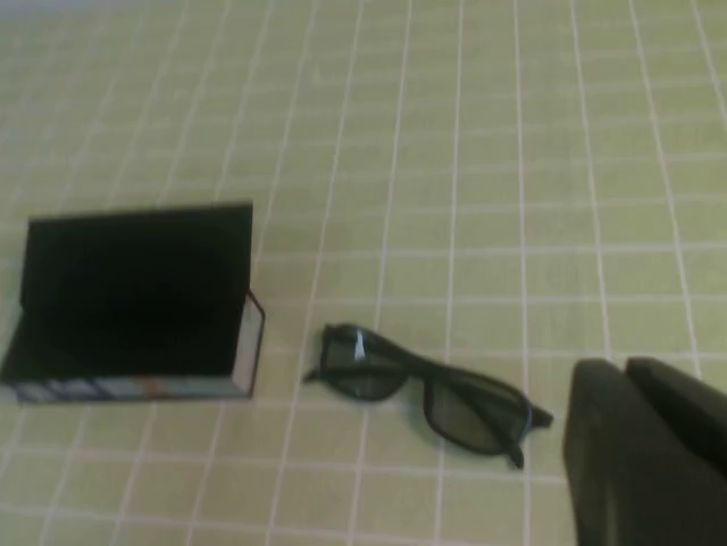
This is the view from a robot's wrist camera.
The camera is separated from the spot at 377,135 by 58.1cm.
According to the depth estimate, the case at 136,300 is 46.0cm from the camera.
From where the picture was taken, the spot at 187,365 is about 42.8cm away.
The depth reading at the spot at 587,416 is 10.7cm.
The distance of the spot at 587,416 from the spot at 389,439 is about 33.1cm.
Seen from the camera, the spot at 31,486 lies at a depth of 46.0cm.
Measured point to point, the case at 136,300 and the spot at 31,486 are 14.1cm apart.
